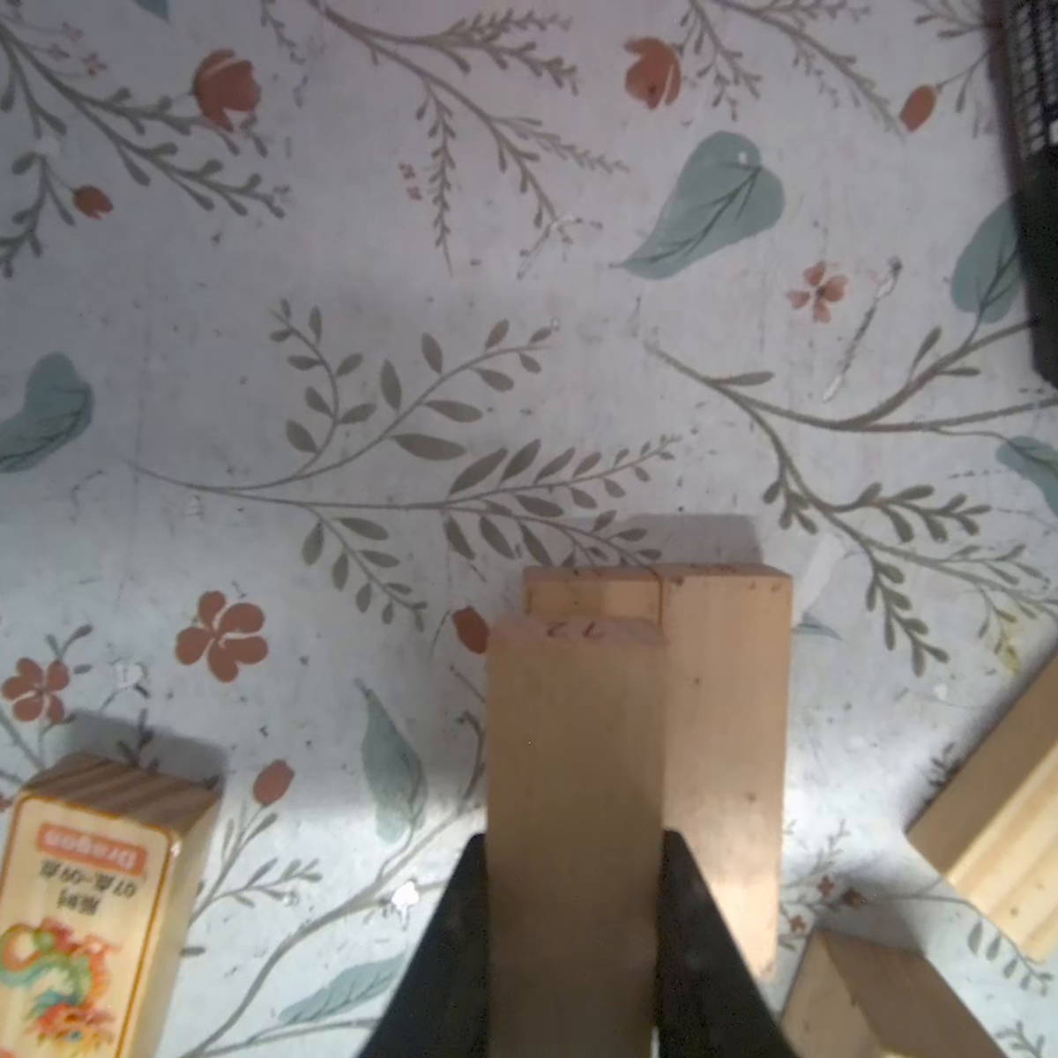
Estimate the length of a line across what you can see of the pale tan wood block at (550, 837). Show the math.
True span ≈ 2.4 cm
Endpoints: (486, 837), (662, 837)
Span in the image = 662 − 486 = 176 px
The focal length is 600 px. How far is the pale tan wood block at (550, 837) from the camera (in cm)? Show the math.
Depth = focal length × true span / span in the image = 600 × 2.4 / 176 = 8.2 cm
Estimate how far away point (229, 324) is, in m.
0.11
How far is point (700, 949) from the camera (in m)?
0.07
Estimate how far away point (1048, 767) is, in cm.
11.6
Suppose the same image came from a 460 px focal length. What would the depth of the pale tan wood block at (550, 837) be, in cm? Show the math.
Depth = focal length × true span / span in the image = 460 × 2.4 / 176 = 6.3 cm
